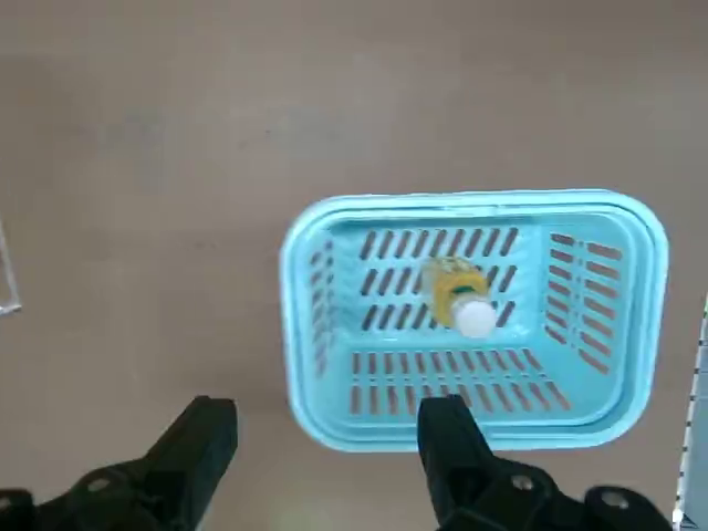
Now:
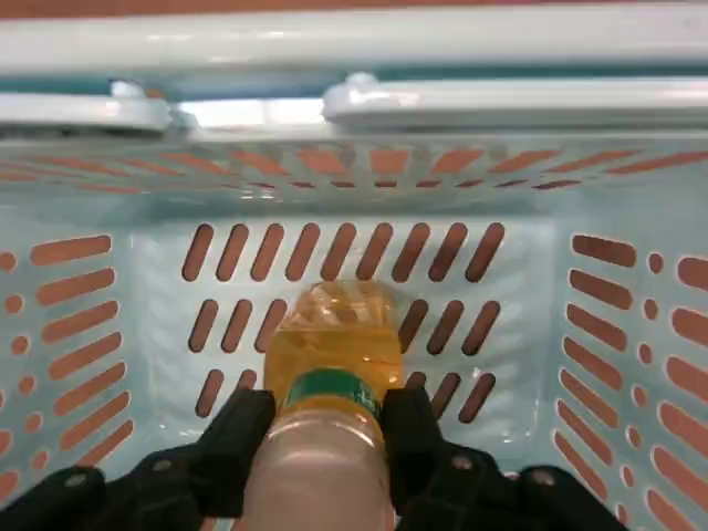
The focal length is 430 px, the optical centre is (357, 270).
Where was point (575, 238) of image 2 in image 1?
[551, 234]
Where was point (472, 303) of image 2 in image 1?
[503, 266]
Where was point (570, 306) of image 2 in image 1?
[550, 266]
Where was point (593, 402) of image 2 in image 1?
[560, 305]
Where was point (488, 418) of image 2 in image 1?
[511, 324]
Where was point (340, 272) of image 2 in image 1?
[438, 253]
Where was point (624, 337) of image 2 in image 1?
[571, 275]
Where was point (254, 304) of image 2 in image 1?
[395, 270]
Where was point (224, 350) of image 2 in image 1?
[379, 294]
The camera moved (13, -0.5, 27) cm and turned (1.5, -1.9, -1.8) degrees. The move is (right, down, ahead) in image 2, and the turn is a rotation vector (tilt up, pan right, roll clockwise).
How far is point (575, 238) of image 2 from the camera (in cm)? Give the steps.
In image 1: (551, 234)
Lens distortion: small
Corrected for the turn = (551, 234) rotated by (-1.5, 1.9, 1.8) degrees = (569, 251)
Shift in y = 251 - 238 = 13 px
Pixels from centre = 251 - 270 = -19 px
Depth = (focal length · move down - pixels from centre · move ahead) / shift = (430 · (-0.5) - (-19) · 27) / 13 = (-215 - (-513)) / 13 = 298 / 13 = 22.9 cm
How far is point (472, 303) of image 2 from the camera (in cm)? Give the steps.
In image 1: (503, 266)
Lens distortion: small
Corrected for the turn = (503, 266) rotated by (-1.5, 1.9, 1.8) degrees = (519, 282)
Shift in x = 519 - 472 = 47 px
Pixels from centre = 519 - 357 = 162 px
Depth = (focal length · move right - pixels from centre · move ahead) / shift = (430 · 13 - 162 · 27) / 47 = (5590 - 4374) / 47 = 1216 / 47 = 25.9 cm
